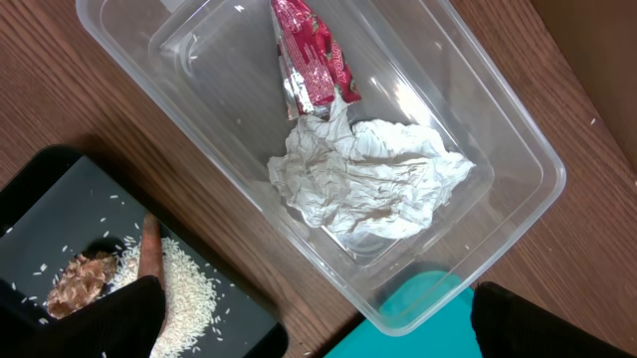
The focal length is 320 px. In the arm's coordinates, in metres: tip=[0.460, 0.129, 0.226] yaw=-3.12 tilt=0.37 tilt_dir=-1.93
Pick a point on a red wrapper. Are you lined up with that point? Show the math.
Red wrapper: pixel (315, 69)
Going straight down, the gripper lands at: (287, 194)
Offset right in the picture ≈ 0.022 m
Offset up in the picture ≈ 0.107 m
Picture right, in the arm's axes = (cos(yaw), sin(yaw)) = (cos(-3.12), sin(-3.12)) = (-1.000, -0.022)
Picture up, in the arm's axes = (-sin(yaw), cos(yaw)) = (0.022, -1.000)
Move = offset right × picture right + offset up × picture up = 0.022 × (-1.000, -0.022) + 0.107 × (0.022, -1.000) = (-0.020, -0.107) m
Goal = tip + move = (0.460, 0.129) + (-0.020, -0.107) = (0.440, 0.022) m
Length of the move = √((-0.020)² + (-0.107)²) = 0.109 m
Lined up (within 0.02 m)? 0.109 ≥ 0.02, so no
